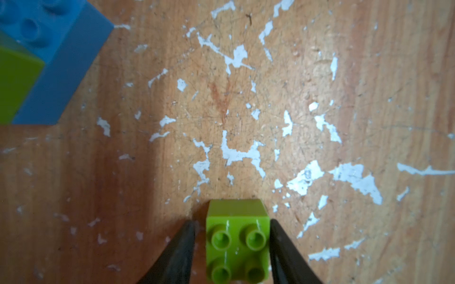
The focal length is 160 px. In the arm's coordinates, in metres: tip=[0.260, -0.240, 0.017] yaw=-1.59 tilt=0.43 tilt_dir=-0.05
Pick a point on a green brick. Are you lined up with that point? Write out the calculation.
Green brick: at (237, 225)
Going straight down, the gripper lands at: (230, 227)
Offset right in the picture ≈ 0.004 m
Offset up in the picture ≈ 0.010 m
Picture right, in the arm's axes = (cos(yaw), sin(yaw)) = (cos(-1.59), sin(-1.59)) = (-0.019, -1.000)
Picture up, in the arm's axes = (-sin(yaw), cos(yaw)) = (1.000, -0.019)
Move = offset right · picture right + offset up · picture up = 0.004 · (-0.019, -1.000) + 0.010 · (1.000, -0.019) = (0.010, -0.004) m
Goal = tip + move = (0.260, -0.240) + (0.010, -0.004) = (0.270, -0.244) m
Distance to move = √(0.010² + (-0.004)²) = 0.011 m
Lined up (within 0.02 m)? 0.011 < 0.02, so yes
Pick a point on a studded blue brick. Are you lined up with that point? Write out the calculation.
Studded blue brick: at (62, 30)
Going straight down, the gripper lands at: (230, 227)
Offset right in the picture ≈ -0.076 m
Offset up in the picture ≈ 0.097 m
Picture right, in the arm's axes = (cos(yaw), sin(yaw)) = (cos(-1.59), sin(-1.59)) = (-0.019, -1.000)
Picture up, in the arm's axes = (-sin(yaw), cos(yaw)) = (1.000, -0.019)
Move = offset right · picture right + offset up · picture up = -0.076 · (-0.019, -1.000) + 0.097 · (1.000, -0.019) = (0.098, 0.074) m
Goal = tip + move = (0.260, -0.240) + (0.098, 0.074) = (0.358, -0.166) m
Distance to move = √(0.098² + 0.074²) = 0.123 m
Lined up (within 0.02 m)? 0.123 ≥ 0.02, so no
